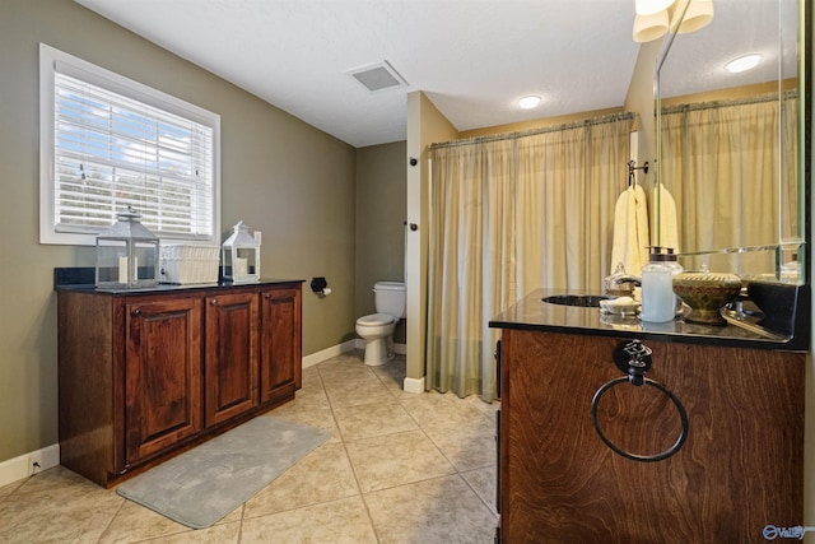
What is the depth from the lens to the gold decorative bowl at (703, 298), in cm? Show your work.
Edge pixels: (672, 288), (741, 288)
Physical size parallel to the image plane ≈ 17.7 cm
Size in the image = 741 - 672 = 69 px
Focal length ≈ 350 px
Distance from the camera = focal length × physical size / size in the image = 350 × 17.7 / 69 = 89.8 cm
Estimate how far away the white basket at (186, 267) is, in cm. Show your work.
Edge pixels: (159, 264), (219, 264)
Physical size parallel to the image plane ≈ 35.4 cm
Size in the image = 219 - 159 = 60 px
Distance from the camera = focal length × physical size / size in the image = 350 × 35.4 / 60 = 206.5 cm
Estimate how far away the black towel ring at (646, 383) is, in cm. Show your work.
Edge pixels: (590, 419), (689, 419)
Physical size parallel to the image plane ≈ 21.7 cm
Size in the image = 689 - 590 = 99 px
Distance from the camera = focal length × physical size / size in the image = 350 × 21.7 / 99 = 76.7 cm
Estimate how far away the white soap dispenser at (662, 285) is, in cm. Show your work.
Edge pixels: (665, 247), (655, 323)
Physical size parallel to the image plane ≈ 20.1 cm
Size in the image = √((665 - 655)² + (323 - 247)²) = 77 px
Distance from the camera = focal length × physical size / size in the image = 350 × 20.1 / 77 = 91.4 cm
